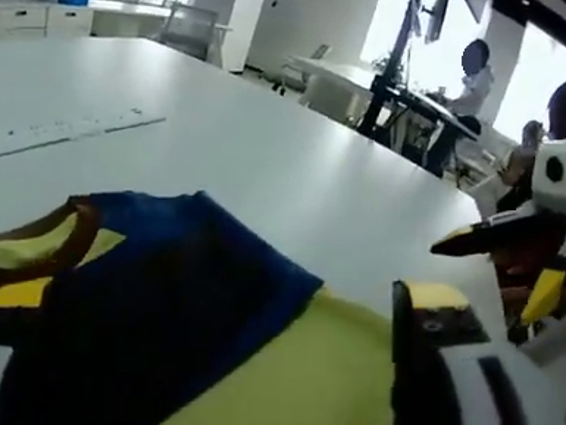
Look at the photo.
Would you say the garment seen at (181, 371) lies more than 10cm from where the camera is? yes
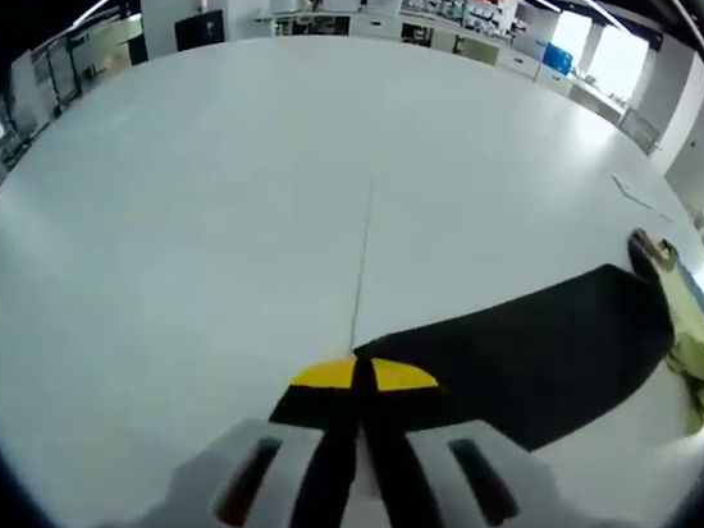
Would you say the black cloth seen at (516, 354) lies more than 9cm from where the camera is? yes
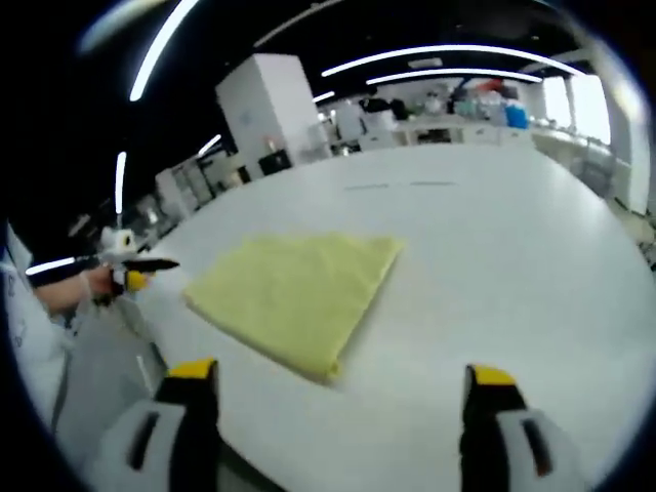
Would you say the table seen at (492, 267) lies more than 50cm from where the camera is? no
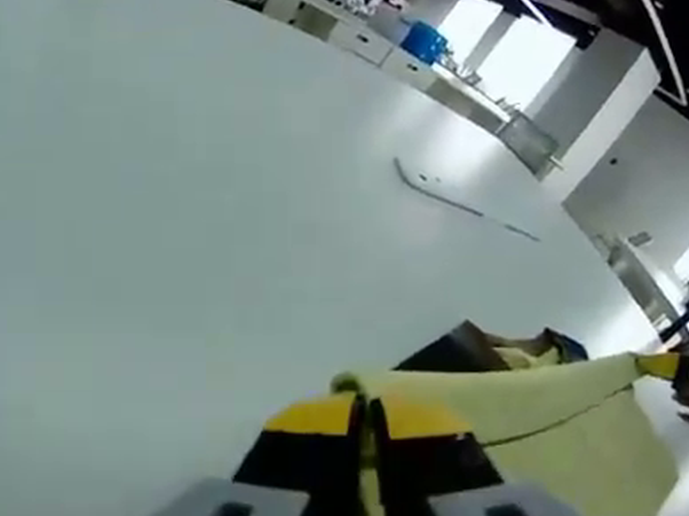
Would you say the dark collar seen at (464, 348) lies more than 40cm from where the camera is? no
